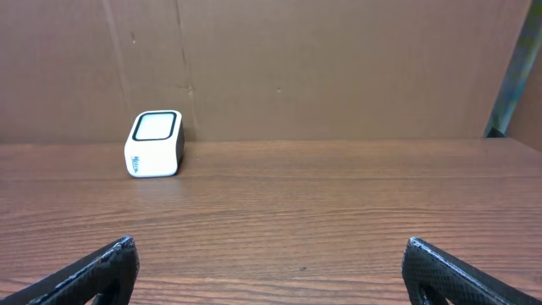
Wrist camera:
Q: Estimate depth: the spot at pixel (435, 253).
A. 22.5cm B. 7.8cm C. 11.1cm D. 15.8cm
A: B
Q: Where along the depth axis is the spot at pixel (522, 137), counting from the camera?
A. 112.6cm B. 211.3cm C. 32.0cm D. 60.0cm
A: D
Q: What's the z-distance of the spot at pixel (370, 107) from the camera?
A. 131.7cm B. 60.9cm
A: B
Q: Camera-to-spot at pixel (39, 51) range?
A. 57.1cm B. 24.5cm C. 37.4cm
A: A
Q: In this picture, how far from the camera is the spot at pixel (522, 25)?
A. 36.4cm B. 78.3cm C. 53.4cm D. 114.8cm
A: C
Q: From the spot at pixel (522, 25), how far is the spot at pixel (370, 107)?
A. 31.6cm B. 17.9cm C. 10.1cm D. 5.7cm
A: A
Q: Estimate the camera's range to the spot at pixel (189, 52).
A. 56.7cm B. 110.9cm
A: A
